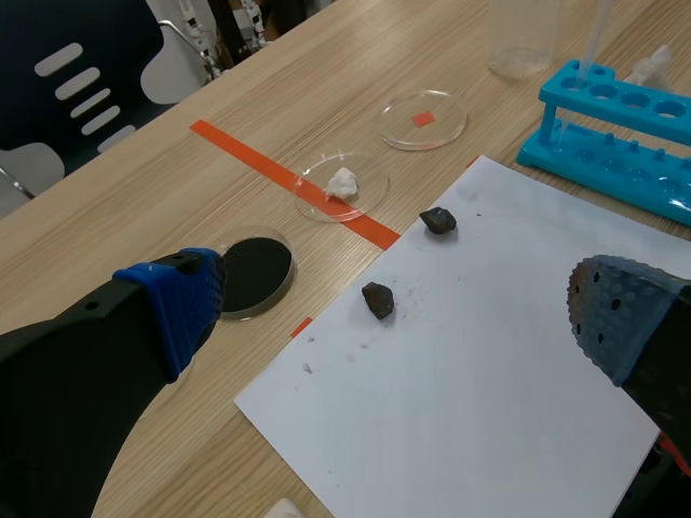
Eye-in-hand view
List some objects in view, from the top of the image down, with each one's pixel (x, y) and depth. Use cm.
1. clear plastic cup: [524, 33], 41.8 cm
2. black chair: [114, 40], 94.3 cm
3. white crumpled lump: [650, 72], 39.2 cm
4. clear petri dish: [423, 120], 43.5 cm
5. blue test tube rack: [656, 181], 32.3 cm
6. white crumpled lump: [343, 185], 38.3 cm
7. clear petri dish: [311, 201], 39.8 cm
8. dark rock: [437, 220], 33.4 cm
9. clear petri dish: [259, 262], 36.1 cm
10. dark rock: [379, 298], 30.2 cm
11. white paper sheet: [450, 378], 27.6 cm

